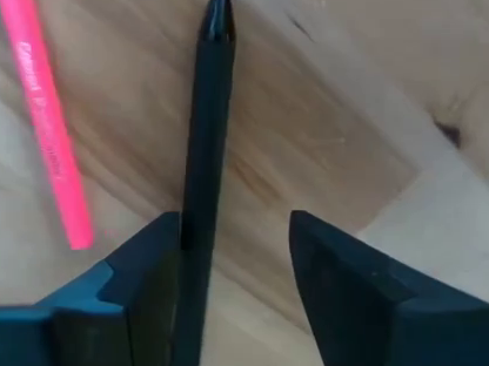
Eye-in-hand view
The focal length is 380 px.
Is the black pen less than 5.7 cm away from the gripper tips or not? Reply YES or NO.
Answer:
YES
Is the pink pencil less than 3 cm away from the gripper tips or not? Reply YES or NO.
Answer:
NO
